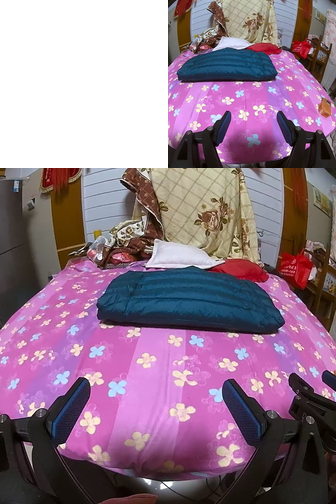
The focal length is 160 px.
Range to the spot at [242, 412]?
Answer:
I'd estimate 8.1 centimeters.
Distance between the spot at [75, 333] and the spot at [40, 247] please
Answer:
Looks like 150.9 centimeters.
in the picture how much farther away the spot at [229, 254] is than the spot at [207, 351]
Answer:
Something like 64.3 centimeters.
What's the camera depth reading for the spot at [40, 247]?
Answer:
103.8 centimeters or so.
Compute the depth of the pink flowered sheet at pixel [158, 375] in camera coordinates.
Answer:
Estimated at 30.8 centimeters.
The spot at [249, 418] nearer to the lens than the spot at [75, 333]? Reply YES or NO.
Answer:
YES
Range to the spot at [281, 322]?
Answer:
That's 38.8 centimeters.
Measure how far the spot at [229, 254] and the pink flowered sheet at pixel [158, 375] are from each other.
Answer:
Looks like 108.4 centimeters.
